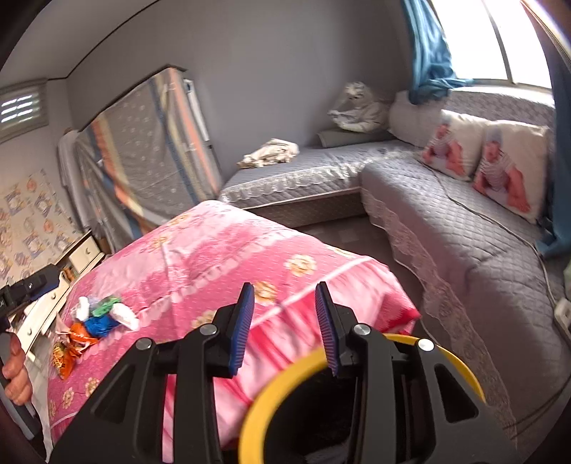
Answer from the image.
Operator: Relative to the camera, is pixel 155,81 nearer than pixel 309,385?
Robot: no
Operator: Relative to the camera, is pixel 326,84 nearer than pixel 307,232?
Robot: no
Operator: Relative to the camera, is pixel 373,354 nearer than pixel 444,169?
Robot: yes
